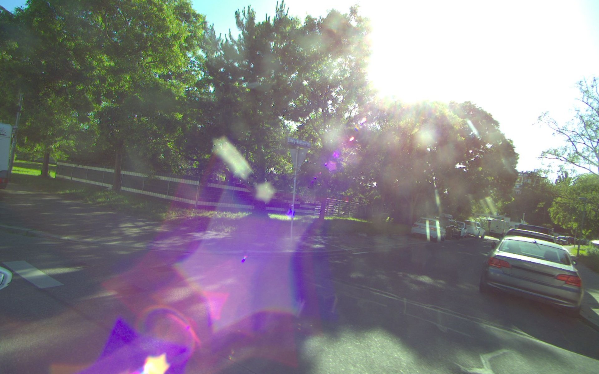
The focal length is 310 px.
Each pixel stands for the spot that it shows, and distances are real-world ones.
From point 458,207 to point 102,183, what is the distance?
3603 centimetres

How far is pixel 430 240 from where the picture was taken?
2106 centimetres

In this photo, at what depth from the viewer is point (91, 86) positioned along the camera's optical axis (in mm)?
14243

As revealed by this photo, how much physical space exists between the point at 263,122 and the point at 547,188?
3070 centimetres

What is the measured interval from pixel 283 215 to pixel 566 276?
14.9m

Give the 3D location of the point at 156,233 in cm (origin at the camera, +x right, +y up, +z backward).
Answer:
(-392, -100, -836)

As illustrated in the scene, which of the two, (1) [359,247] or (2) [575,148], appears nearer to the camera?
(1) [359,247]

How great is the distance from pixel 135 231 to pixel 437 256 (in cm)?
1124

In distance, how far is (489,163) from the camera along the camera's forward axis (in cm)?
3460

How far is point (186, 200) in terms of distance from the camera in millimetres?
16609

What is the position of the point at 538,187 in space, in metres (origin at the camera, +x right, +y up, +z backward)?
(23.27, 0.74, -30.11)

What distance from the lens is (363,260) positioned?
939 cm

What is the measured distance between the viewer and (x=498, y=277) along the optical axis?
20.7 feet

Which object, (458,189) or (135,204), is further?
(458,189)

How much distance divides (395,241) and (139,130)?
522 inches

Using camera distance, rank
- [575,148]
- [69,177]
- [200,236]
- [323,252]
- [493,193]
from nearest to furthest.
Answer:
[200,236], [323,252], [69,177], [575,148], [493,193]

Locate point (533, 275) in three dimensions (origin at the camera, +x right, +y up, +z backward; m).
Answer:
(4.56, -1.52, -6.02)

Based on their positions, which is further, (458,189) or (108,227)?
(458,189)

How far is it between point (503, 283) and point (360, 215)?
30.0 meters

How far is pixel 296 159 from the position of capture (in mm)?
9519

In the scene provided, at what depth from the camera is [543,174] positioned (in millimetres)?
30686

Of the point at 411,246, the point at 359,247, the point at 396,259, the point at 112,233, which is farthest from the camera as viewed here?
the point at 411,246

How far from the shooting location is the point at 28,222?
7.53 metres
